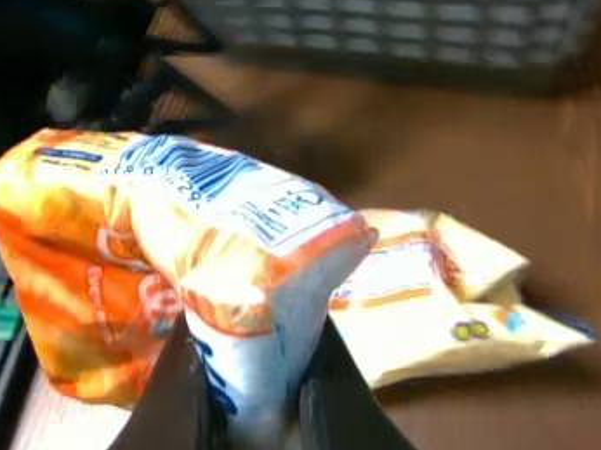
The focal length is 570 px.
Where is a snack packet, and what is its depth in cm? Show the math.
Position in the image: (419, 334)
Edges: (444, 215), (467, 371)
Apparent size = √((467 - 444)² + (371 - 215)²) = 158 px
Physical size ≈ 9.0 cm
Depth = focal length × physical size / apparent size = 570 × 9.0 / 158 = 32.5 cm
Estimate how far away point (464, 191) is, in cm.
41.5
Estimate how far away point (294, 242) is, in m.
0.07
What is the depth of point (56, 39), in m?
0.35
